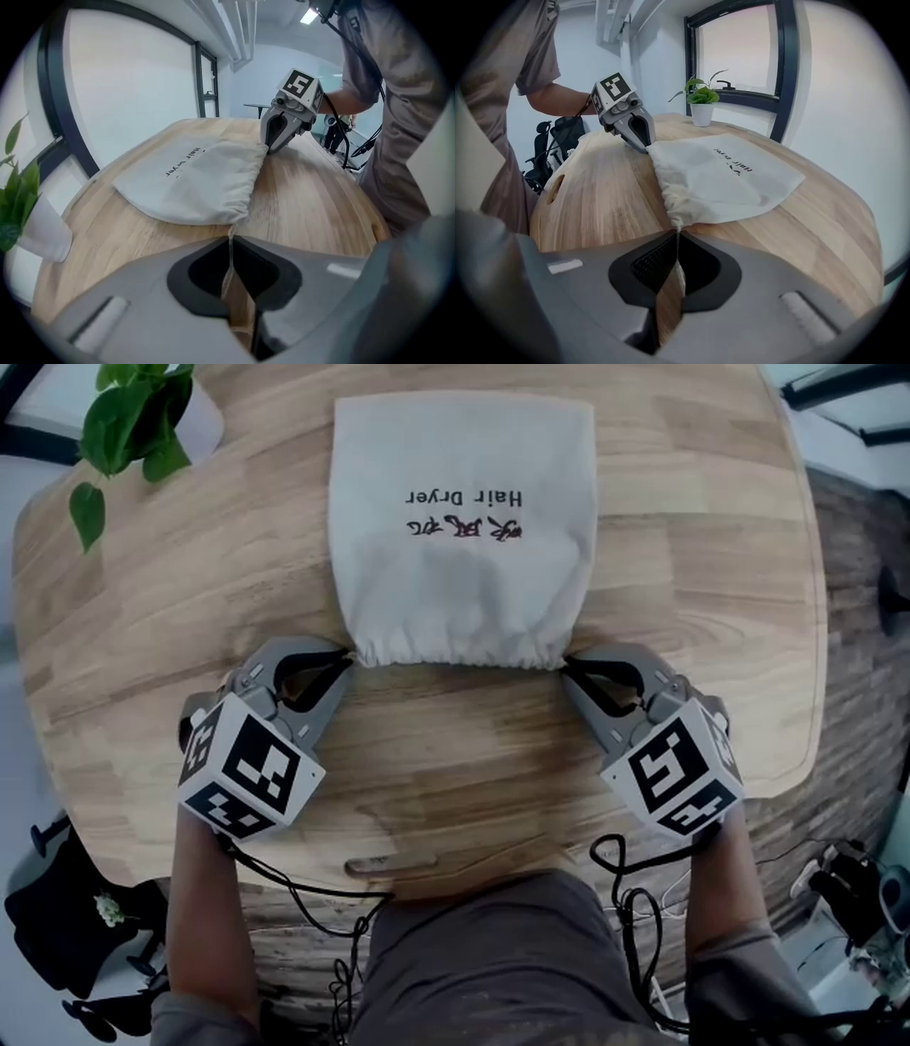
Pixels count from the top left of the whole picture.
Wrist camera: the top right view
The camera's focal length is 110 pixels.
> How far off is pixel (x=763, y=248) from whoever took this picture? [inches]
About 3.4 inches
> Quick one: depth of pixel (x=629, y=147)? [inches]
About 11.7 inches
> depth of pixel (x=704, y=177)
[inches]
About 6.3 inches
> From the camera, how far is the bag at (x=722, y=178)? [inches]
About 6.3 inches
